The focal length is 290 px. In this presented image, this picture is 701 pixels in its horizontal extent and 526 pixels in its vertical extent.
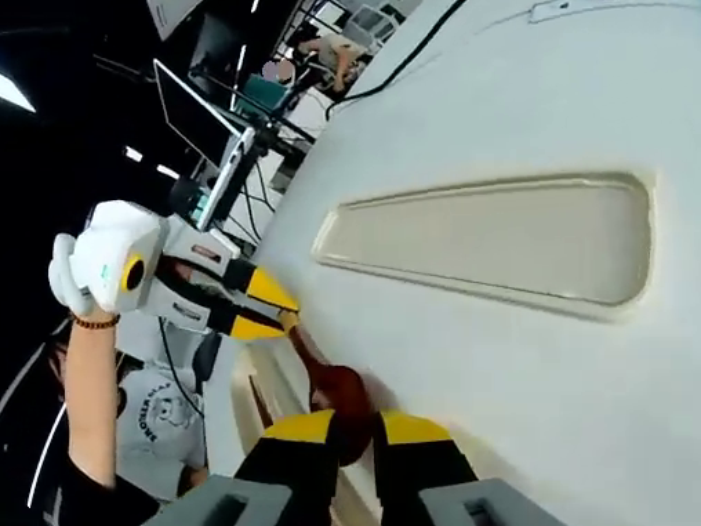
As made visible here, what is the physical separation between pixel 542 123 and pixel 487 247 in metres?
0.078

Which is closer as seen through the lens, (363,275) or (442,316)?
(442,316)

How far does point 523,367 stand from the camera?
0.081m

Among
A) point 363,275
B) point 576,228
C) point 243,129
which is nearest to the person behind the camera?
point 576,228

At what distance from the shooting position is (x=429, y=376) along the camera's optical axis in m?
0.111

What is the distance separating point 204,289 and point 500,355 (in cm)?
21.8

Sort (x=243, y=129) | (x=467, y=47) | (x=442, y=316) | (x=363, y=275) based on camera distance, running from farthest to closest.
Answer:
1. (x=243, y=129)
2. (x=467, y=47)
3. (x=363, y=275)
4. (x=442, y=316)

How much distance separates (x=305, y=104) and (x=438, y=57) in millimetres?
1636

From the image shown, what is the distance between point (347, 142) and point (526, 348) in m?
0.340

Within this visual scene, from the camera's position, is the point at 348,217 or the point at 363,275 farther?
the point at 348,217

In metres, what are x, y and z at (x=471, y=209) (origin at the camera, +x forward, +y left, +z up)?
(0.134, -0.059, 0.027)

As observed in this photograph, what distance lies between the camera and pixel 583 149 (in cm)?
8.9

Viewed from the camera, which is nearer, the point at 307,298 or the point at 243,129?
the point at 307,298

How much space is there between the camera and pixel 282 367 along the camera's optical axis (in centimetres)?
22.4

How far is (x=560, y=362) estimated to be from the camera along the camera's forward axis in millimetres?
70

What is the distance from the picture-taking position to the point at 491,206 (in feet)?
0.404

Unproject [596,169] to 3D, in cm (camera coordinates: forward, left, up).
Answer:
(8.1, -9.8, 4.0)

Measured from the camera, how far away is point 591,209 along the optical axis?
0.260 feet

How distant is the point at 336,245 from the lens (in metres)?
0.242

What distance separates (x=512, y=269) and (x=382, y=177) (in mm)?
153

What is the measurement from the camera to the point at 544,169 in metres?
0.104

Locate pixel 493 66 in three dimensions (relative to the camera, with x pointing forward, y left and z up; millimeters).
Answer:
(169, -109, 156)

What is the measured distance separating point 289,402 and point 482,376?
146 mm
